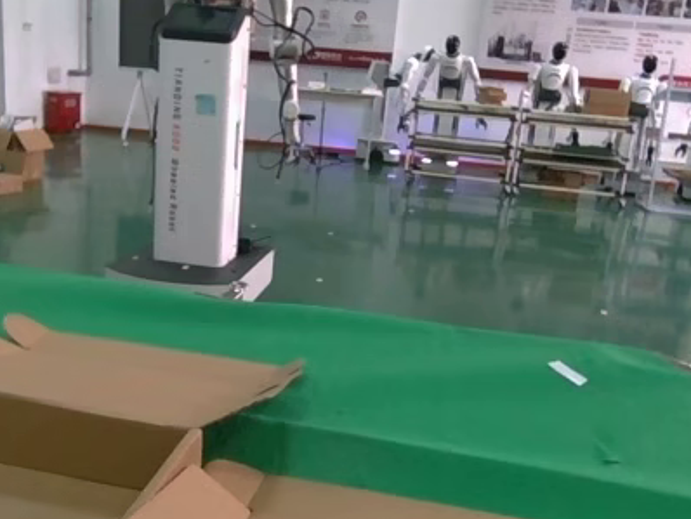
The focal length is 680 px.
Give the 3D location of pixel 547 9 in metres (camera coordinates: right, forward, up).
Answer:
(1.832, 6.272, 2.270)

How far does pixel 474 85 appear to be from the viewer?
5.971 meters

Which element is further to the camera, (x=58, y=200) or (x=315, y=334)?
(x=58, y=200)

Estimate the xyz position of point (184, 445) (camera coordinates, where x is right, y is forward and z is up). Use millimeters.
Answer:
(-99, 413, -115)

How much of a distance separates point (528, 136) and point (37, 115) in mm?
4672

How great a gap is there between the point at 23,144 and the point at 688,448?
5.135m

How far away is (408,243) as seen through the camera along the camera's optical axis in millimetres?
4233

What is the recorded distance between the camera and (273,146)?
6.471m

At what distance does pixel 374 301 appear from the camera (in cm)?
323.1

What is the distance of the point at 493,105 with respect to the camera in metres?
5.964

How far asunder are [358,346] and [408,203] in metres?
4.628

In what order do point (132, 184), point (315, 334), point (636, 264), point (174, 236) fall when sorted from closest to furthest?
point (315, 334) < point (174, 236) < point (636, 264) < point (132, 184)

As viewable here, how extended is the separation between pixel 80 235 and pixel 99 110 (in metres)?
3.575

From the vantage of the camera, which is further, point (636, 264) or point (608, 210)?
point (608, 210)

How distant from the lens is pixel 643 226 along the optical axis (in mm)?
5186

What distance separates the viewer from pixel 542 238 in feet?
15.265

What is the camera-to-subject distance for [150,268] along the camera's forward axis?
2.553 meters

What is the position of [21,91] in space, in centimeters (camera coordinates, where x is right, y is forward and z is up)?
(-308.7, 635.4, 160.7)

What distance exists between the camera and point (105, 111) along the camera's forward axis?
7023 mm

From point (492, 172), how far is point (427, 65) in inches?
44.18

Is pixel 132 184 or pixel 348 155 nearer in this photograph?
pixel 132 184

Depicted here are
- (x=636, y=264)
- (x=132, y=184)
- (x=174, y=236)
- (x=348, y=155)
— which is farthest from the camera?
(x=348, y=155)

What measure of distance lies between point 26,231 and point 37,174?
1422mm
